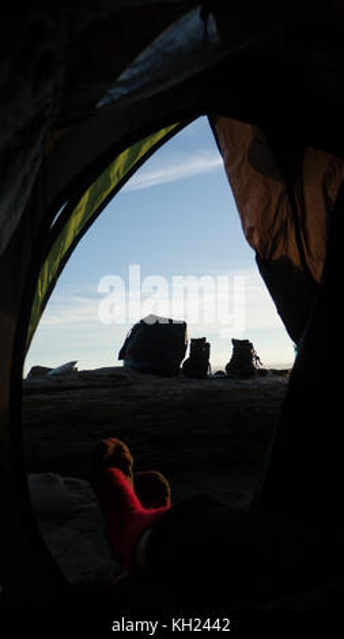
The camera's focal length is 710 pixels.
Hey, how wide's the black backpack in cm? Return JSON.
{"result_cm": 33}
Ranking the red sock at [124, 514] and the black backpack by distance from the camera, which comes out farther? Return JSON.
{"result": "black backpack"}
